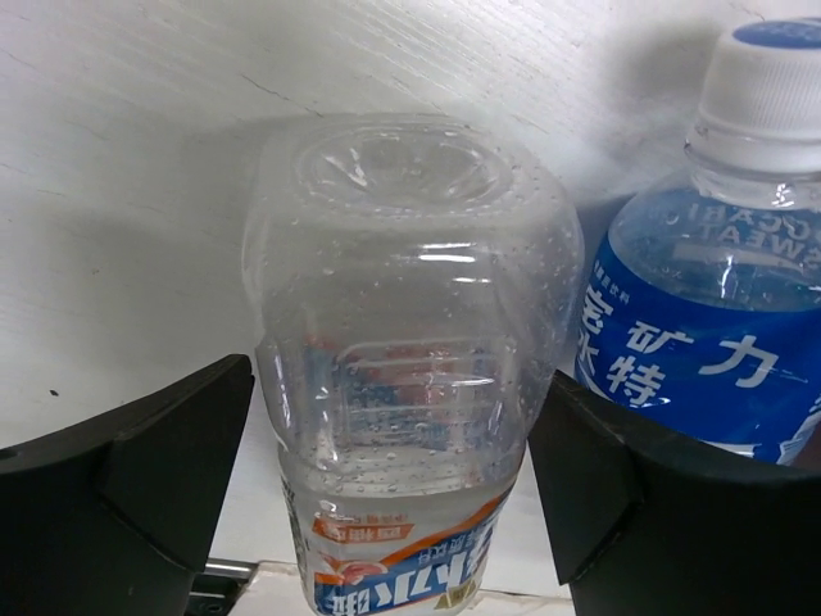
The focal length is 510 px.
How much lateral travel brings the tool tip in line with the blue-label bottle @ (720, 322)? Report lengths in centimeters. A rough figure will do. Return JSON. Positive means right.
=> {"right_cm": 8}
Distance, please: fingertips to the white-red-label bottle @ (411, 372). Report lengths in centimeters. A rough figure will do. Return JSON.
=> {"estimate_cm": 5}
